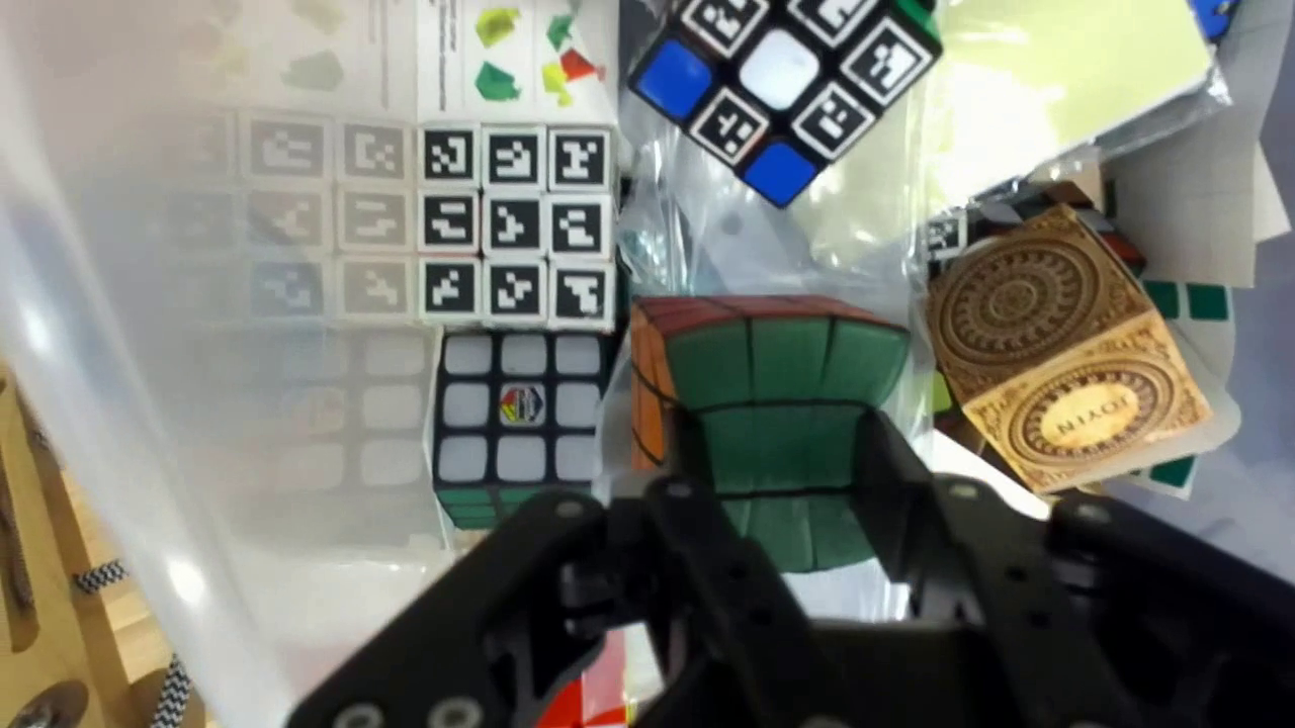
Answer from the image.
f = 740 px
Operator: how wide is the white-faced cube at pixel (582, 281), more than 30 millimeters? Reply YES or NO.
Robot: NO
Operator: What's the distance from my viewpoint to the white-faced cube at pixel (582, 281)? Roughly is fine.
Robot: 214 millimeters
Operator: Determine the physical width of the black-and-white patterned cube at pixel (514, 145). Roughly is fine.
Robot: 17 millimeters
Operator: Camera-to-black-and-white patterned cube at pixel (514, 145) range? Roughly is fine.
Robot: 209 millimeters
